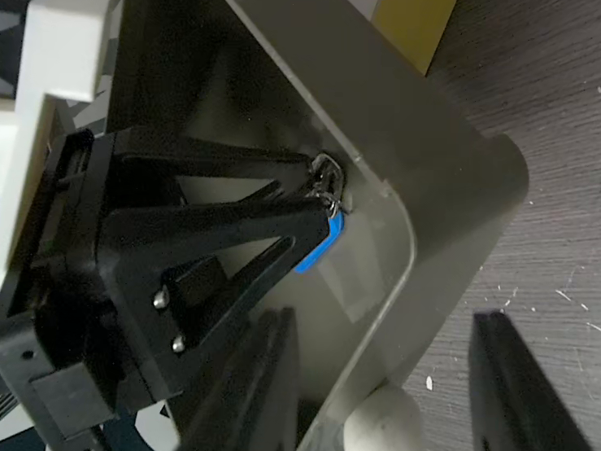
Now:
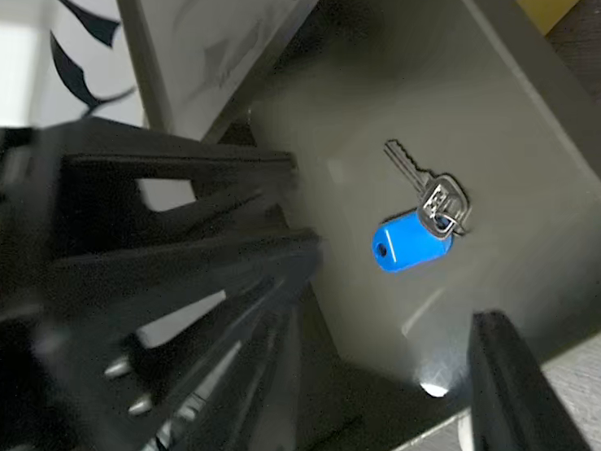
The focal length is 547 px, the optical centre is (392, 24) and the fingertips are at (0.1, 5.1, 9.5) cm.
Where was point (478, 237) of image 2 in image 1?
[360, 212]
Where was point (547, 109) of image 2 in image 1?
[301, 84]
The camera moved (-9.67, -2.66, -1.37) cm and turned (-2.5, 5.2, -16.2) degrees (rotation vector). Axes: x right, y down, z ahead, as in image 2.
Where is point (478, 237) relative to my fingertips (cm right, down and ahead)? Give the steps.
In image 1: (360, 212)
Lens distortion: small
Corrected for the turn = (360, 212) rotated by (2.5, -5.2, 16.2) degrees = (263, 165)
Parallax in x = 263 - 478 = -215 px
Pixels from centre = 263 - 392 = -129 px
Depth = (focal length * move right - pixels from centre * move ahead) / parallax = (547 * (-9.67) - (-129) * (-1.37)) / (-215) = (-5289.49 - 176.73) / (-215) = -5466.22 / (-215) = 25.4 cm
Right of the camera: about 4.0 cm
Down from the camera: about 9.2 cm
Offset = (right, down, depth) - fingertips = (4.0, 9.2, 25.4) - (0.1, 5.1, 9.5) = (3.9, 4.1, 15.9) cm
Between the fingers? no
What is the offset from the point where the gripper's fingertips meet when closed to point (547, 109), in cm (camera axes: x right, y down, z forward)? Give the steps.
In image 1: (301, 84)
Lens distortion: small
Corrected for the turn = (301, 84) rotated by (2.5, -5.2, 16.2) degrees = (240, 26)
Parallax in x = 240 - 547 = -307 px
Pixels from centre = 240 - 392 = -152 px
Depth = (focal length * move right - pixels from centre * move ahead) / parallax = (547 * (-9.67) - (-152) * (-1.37)) / (-307) = (-5289.49 - 208.24) / (-307) = -5497.73 / (-307) = 17.9 cm
Right of the camera: about 5.1 cm
Down from the camera: about 2.6 cm
Offset = (right, down, depth) - fingertips = (5.1, 2.6, 17.9) - (0.1, 5.1, 9.5) = (5.0, -2.5, 8.4) cm
Between the fingers? no
